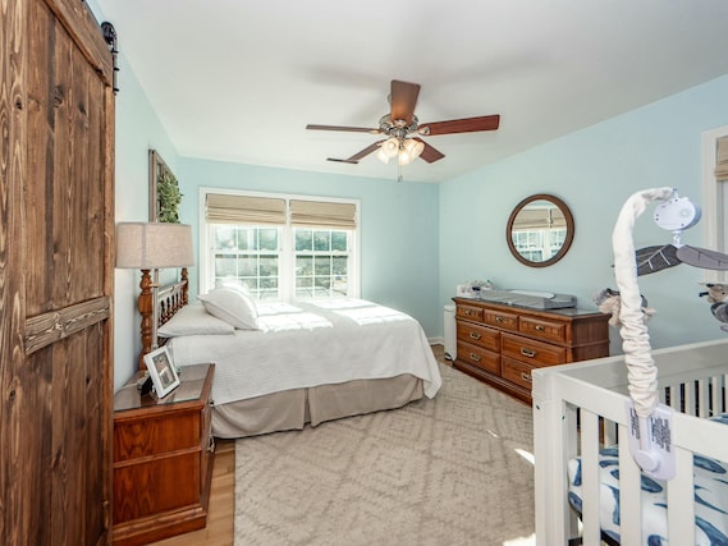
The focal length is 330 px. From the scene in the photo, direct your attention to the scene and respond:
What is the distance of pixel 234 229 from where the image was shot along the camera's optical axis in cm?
419

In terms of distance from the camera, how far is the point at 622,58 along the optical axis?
206cm

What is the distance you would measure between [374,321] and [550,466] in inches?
69.7

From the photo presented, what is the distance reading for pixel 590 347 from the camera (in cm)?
279

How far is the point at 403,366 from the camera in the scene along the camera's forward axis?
2.76 m

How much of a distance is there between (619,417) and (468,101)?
7.75 ft

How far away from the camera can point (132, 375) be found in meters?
1.97

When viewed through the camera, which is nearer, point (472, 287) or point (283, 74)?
point (283, 74)

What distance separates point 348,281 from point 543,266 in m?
2.47

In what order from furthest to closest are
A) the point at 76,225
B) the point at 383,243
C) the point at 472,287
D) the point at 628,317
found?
the point at 383,243, the point at 472,287, the point at 76,225, the point at 628,317

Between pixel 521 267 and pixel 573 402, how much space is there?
303cm

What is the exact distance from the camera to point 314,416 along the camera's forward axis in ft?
8.12

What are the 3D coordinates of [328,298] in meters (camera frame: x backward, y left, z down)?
(-4.33, 0.48, 0.34)

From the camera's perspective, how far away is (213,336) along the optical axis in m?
2.24

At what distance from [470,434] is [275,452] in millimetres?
1391

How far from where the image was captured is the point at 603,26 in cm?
178

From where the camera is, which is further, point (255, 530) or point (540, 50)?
point (540, 50)

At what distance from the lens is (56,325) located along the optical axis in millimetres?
877

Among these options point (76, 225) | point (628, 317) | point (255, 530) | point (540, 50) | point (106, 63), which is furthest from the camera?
point (540, 50)

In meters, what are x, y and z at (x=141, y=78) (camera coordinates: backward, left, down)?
(-2.18, 1.52, -1.32)

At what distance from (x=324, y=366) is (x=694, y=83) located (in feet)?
10.9

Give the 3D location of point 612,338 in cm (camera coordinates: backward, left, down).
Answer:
(-295, -214, 57)
